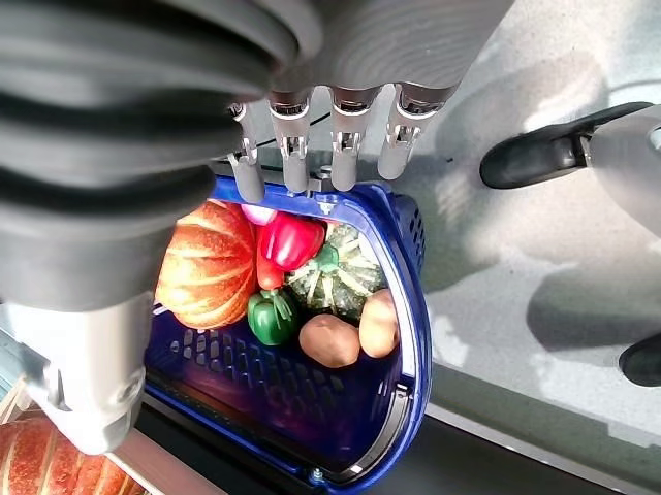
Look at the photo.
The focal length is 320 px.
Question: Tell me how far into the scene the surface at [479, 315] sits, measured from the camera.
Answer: Estimated at 0.602 m.

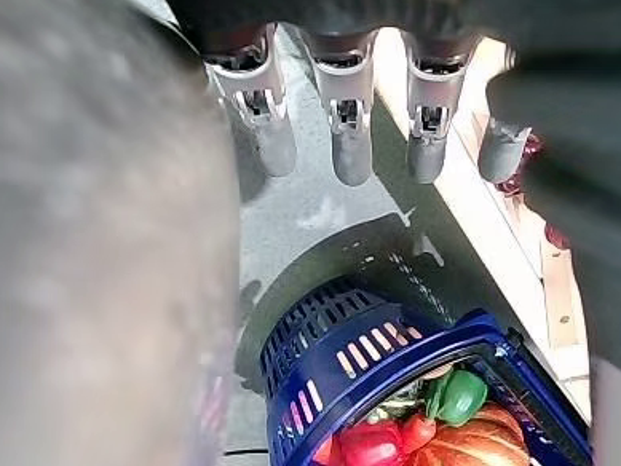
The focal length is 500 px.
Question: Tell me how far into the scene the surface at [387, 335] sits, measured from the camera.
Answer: Estimated at 0.529 m.

